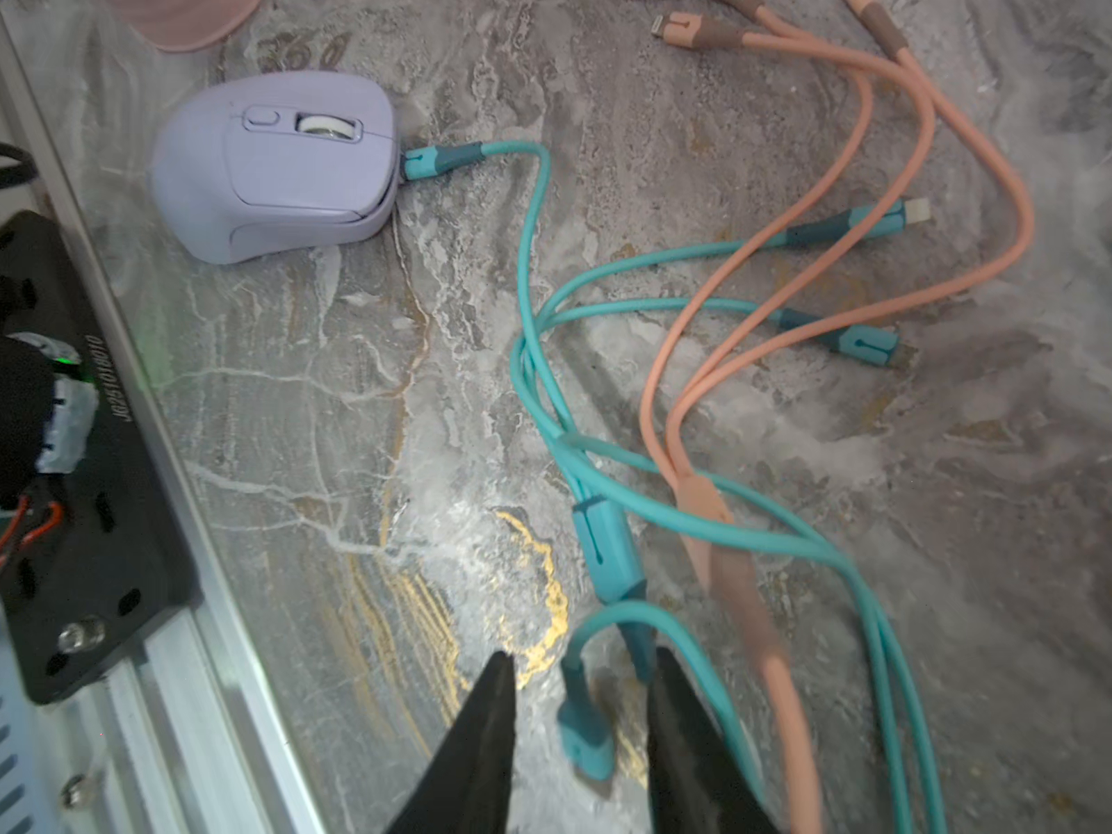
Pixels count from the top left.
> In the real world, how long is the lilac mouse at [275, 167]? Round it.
10 centimetres
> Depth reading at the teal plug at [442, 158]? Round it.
18 centimetres
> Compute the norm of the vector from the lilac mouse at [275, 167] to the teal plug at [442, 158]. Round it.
6 centimetres
